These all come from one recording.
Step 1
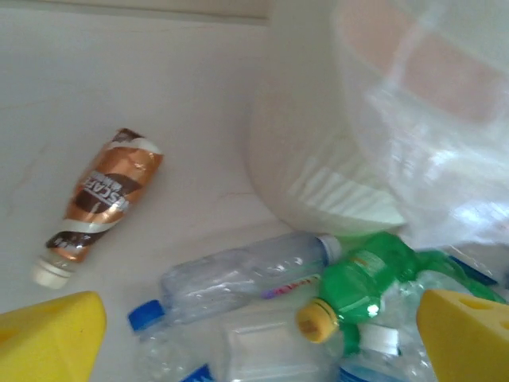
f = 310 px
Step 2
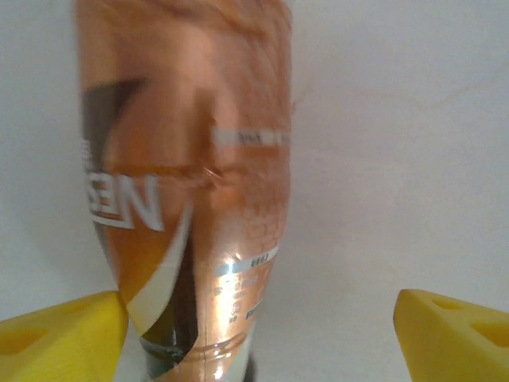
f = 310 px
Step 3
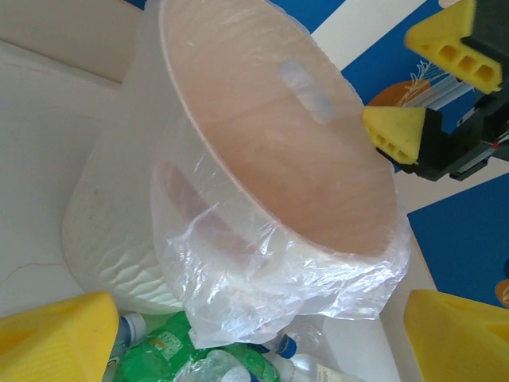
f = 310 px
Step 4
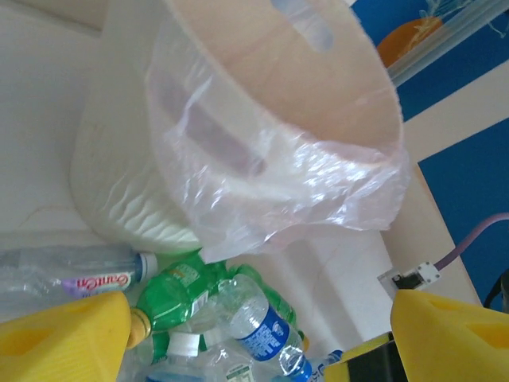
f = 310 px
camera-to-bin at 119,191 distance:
0.282 m
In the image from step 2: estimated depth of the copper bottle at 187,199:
0.073 m
